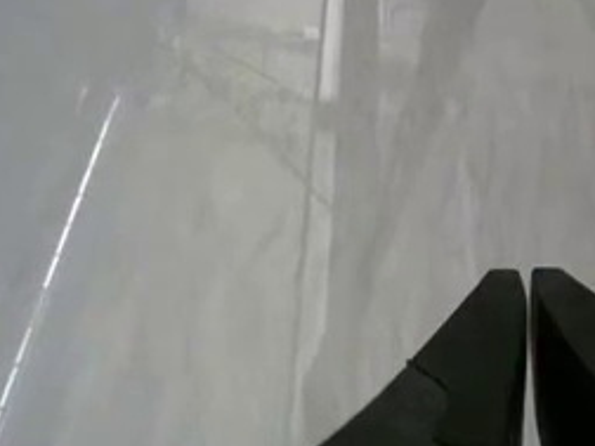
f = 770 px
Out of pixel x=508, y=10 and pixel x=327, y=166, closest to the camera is pixel x=327, y=166.
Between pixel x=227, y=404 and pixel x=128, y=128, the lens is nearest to pixel x=227, y=404.
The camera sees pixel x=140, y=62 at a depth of 25.7 cm.
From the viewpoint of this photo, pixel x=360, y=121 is 25.9 cm away.
